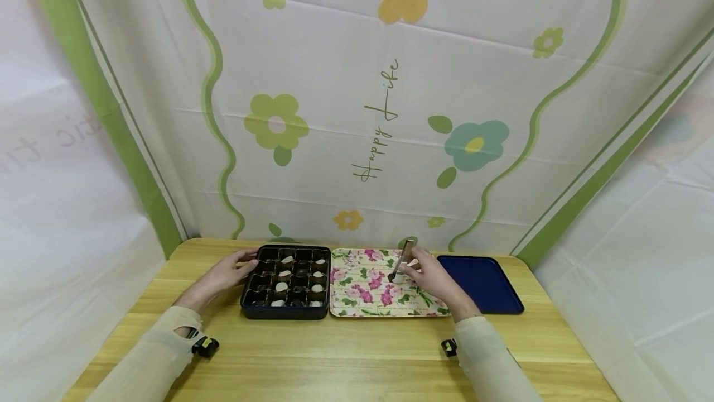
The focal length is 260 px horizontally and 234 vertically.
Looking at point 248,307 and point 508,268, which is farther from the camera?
point 508,268

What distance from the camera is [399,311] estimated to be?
606 millimetres

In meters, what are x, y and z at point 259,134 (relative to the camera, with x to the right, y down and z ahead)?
(-0.201, -0.153, 0.532)

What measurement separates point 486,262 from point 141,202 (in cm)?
88.3

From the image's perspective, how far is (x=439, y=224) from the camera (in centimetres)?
71.5

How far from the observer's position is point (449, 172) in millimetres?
601

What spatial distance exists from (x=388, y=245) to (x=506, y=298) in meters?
0.333

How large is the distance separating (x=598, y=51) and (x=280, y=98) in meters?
0.553

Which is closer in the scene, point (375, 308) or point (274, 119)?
point (274, 119)

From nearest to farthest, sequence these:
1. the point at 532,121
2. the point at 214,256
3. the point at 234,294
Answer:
the point at 532,121 → the point at 234,294 → the point at 214,256

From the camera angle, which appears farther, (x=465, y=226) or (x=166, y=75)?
(x=465, y=226)

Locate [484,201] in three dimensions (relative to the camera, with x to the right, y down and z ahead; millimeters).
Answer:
(323, 1, 659)

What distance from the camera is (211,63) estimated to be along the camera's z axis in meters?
0.445

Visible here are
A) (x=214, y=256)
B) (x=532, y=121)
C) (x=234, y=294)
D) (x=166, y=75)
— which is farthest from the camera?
(x=214, y=256)

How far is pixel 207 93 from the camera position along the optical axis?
0.479m

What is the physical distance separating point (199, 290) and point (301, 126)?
15.43 inches

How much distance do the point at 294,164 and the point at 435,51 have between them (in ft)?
1.190

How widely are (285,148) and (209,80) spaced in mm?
184

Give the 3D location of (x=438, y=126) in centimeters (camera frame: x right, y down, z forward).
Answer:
(16.3, -16.9, 52.4)

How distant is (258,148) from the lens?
1.818ft

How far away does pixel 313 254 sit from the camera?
2.217 ft

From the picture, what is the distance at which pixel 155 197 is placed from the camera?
1.914 feet

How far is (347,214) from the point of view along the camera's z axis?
686 mm
